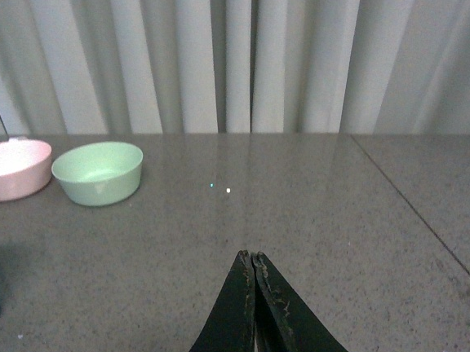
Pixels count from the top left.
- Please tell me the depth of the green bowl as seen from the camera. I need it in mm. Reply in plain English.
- From the viewpoint of this photo, the green bowl is 497 millimetres away.
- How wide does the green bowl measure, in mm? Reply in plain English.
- The width of the green bowl is 111 millimetres.
